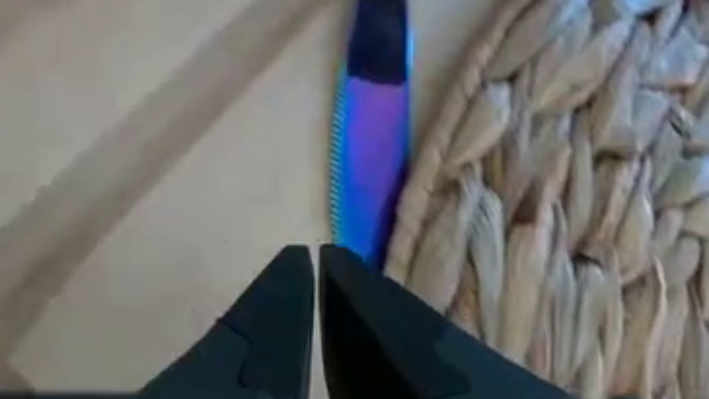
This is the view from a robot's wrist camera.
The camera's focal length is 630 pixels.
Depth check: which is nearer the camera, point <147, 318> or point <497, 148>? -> point <147, 318>
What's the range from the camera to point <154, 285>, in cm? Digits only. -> 12
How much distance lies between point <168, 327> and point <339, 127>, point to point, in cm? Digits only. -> 6
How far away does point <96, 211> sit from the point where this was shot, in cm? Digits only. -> 12
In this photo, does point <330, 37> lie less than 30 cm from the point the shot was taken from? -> Yes
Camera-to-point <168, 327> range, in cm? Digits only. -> 13
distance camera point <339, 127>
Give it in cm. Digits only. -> 15
